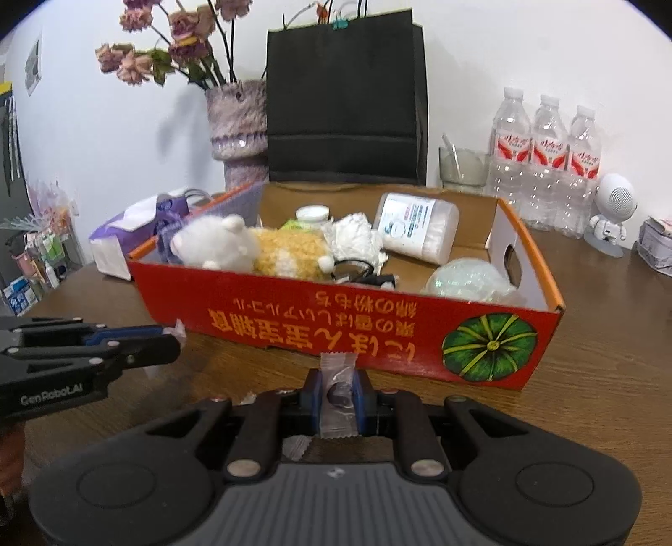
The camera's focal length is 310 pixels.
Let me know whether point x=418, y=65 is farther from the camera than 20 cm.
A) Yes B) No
A
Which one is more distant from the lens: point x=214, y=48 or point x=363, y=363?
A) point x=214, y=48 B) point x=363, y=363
A
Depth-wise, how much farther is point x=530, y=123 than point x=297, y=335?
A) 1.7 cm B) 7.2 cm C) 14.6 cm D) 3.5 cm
C
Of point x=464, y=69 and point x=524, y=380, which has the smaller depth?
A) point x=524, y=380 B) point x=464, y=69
A
